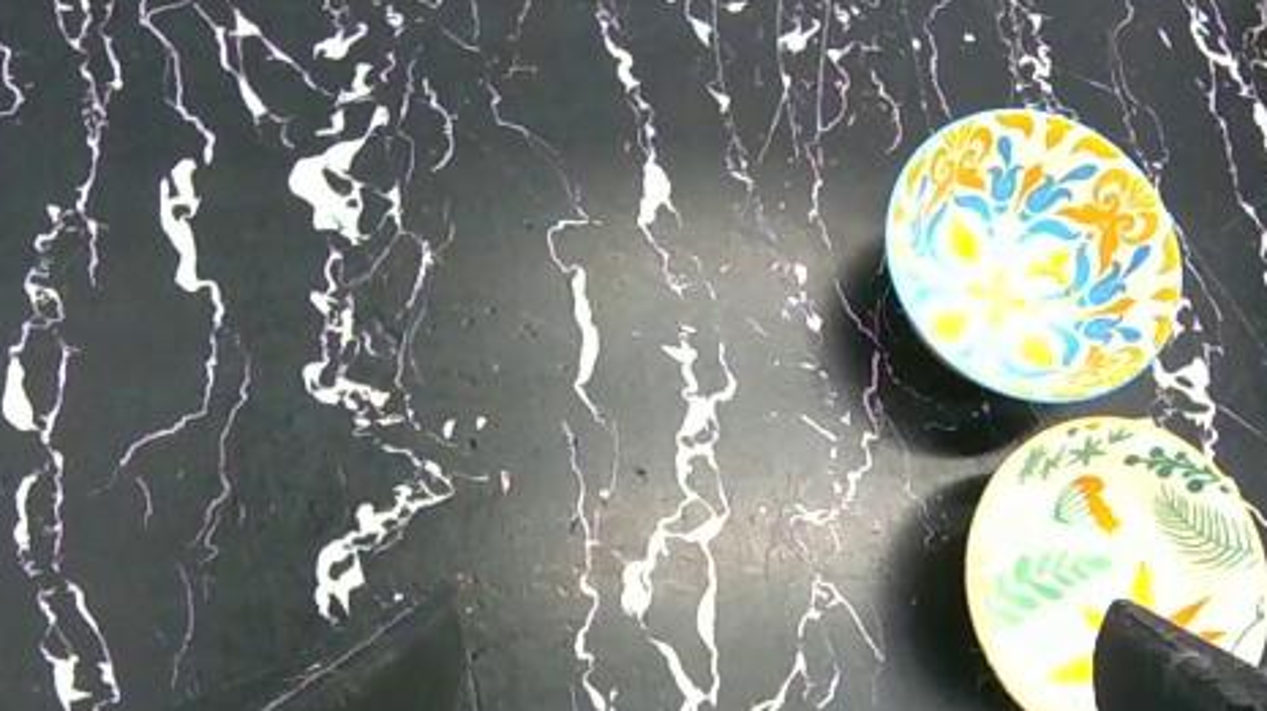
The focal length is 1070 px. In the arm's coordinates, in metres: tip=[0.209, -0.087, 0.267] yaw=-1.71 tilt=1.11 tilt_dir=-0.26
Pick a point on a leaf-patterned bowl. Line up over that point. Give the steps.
Leaf-patterned bowl: at (1034, 254)
Going straight down, the gripper lands at: (620, 683)
Error right in the image ≈ 0.165 m
Error up in the image ≈ 0.183 m
Image right, in the arm's axes = (cos(yaw), sin(yaw)) = (cos(-1.71), sin(-1.71)) = (-0.139, -0.990)
Image up, in the arm's axes = (-sin(yaw), cos(yaw)) = (0.990, -0.139)
Move = error right · image right + error up · image up = 0.165 · (-0.139, -0.990) + 0.183 · (0.990, -0.139) = (0.158, -0.189) m
New position = tip + move = (0.209, -0.087) + (0.158, -0.189) = (0.367, -0.276) m
Distance to move = √(0.158² + (-0.189)²) = 0.246 m
Already lined up (within 0.02 m)? 0.246 ≥ 0.02, so no
